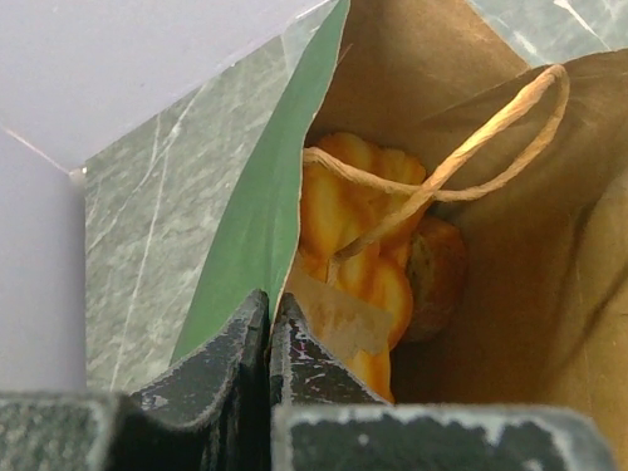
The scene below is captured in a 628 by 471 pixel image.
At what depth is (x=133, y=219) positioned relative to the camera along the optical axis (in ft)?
1.826

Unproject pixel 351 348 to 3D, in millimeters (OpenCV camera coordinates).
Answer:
(12, 38, 185)

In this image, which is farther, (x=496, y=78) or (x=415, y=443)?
(x=496, y=78)

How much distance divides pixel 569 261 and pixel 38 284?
1.623ft

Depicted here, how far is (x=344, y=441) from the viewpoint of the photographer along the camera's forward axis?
0.033 m

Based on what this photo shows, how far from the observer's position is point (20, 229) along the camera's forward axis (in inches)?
21.47

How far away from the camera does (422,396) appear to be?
0.836ft

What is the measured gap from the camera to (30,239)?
1.814 ft

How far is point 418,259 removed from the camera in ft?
0.769

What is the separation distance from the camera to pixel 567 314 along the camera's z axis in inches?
8.20

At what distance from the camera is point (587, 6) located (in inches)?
16.33

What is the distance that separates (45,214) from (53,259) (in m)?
0.060

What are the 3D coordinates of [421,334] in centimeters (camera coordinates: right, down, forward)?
(4.9, 4.6, 25.1)

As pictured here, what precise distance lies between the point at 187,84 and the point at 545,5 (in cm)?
37.0

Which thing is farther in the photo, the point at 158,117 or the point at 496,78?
the point at 158,117

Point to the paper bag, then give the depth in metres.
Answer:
[582, 313], 0.203 metres

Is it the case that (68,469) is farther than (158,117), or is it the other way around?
(158,117)

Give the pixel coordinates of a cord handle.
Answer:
[467,155]

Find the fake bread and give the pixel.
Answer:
(352, 217)

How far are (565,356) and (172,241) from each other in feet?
1.267
